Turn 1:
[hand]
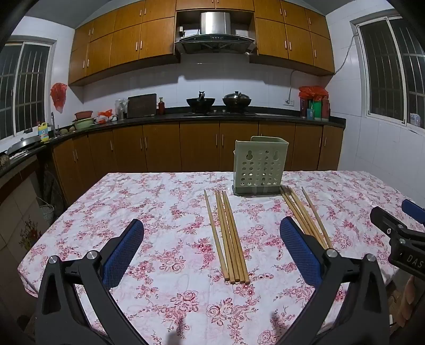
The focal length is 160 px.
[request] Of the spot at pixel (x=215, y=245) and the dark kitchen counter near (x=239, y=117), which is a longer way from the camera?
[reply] dark kitchen counter near (x=239, y=117)
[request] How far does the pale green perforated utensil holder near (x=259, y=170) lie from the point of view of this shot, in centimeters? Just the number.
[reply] 39.4
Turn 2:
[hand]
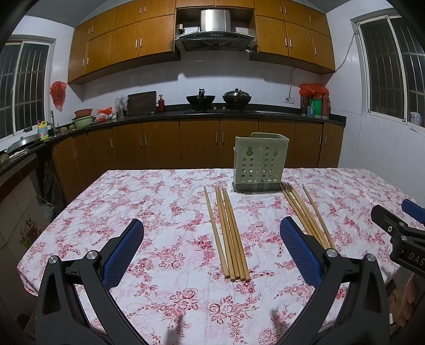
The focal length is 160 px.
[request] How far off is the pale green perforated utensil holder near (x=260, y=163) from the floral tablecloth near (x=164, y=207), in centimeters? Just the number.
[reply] 24.8
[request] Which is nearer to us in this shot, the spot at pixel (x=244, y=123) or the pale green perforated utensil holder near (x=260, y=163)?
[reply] pale green perforated utensil holder near (x=260, y=163)
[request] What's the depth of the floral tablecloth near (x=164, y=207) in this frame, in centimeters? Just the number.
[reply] 35.3
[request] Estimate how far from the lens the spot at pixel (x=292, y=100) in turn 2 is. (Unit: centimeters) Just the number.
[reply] 189.3
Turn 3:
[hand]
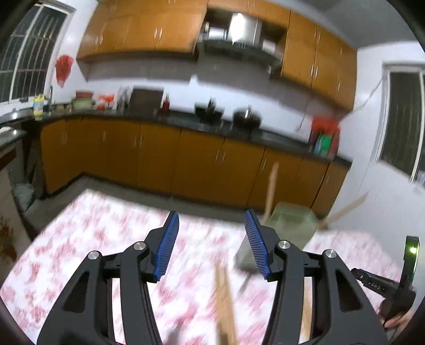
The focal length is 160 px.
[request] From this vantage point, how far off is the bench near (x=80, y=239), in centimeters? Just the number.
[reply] 25.7
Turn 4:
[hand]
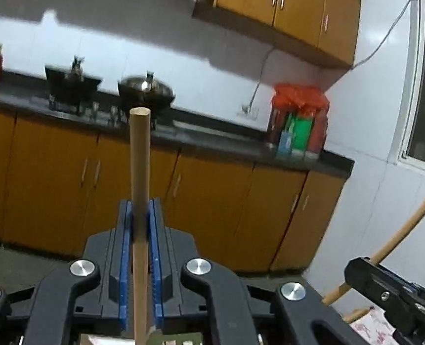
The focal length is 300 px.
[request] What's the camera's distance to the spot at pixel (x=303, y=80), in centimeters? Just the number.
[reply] 221.7
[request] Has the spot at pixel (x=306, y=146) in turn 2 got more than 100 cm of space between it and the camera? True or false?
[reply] true
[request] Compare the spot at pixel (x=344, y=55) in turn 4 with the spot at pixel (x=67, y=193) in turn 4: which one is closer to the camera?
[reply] spot at pixel (x=67, y=193) in turn 4
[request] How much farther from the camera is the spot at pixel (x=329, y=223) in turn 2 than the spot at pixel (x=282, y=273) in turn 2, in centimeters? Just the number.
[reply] 8.7
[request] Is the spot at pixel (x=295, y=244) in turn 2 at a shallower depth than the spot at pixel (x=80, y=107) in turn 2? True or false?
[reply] true
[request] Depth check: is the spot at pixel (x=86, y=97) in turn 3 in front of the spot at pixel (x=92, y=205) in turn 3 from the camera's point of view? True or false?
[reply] false
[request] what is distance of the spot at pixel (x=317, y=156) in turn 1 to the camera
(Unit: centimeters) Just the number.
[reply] 160.9
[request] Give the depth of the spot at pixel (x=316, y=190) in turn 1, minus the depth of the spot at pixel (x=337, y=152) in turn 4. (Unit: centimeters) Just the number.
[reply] -158.6
